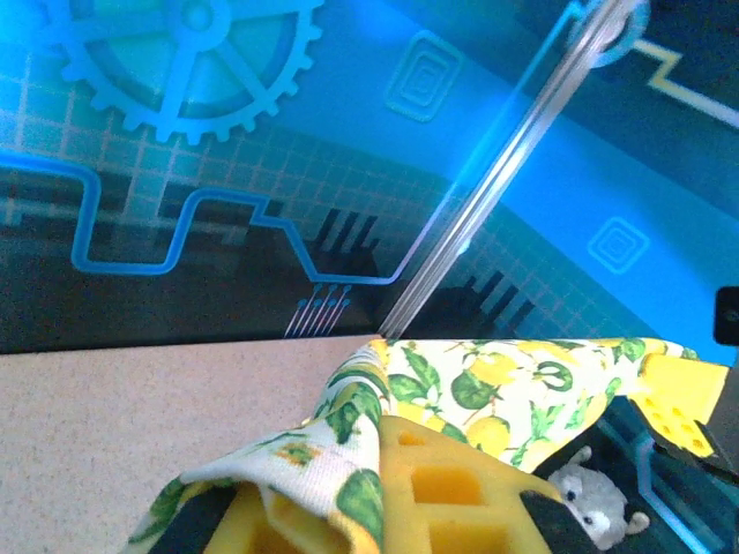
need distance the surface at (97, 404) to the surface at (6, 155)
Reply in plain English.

Straight-line distance, the surface at (97, 404) to the surface at (6, 155): 330 mm.

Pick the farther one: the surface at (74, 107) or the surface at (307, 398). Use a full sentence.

Of the surface at (74, 107) and the surface at (307, 398), the one farther from the camera is the surface at (307, 398).

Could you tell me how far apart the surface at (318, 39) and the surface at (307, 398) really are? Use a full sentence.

The surface at (318, 39) and the surface at (307, 398) are 566 mm apart.

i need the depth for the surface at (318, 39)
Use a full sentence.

The scene depth at the surface at (318, 39) is 548 mm.

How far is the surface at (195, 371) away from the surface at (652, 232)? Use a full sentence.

The 3D distance between the surface at (195, 371) and the surface at (652, 232) comes to 762 mm.

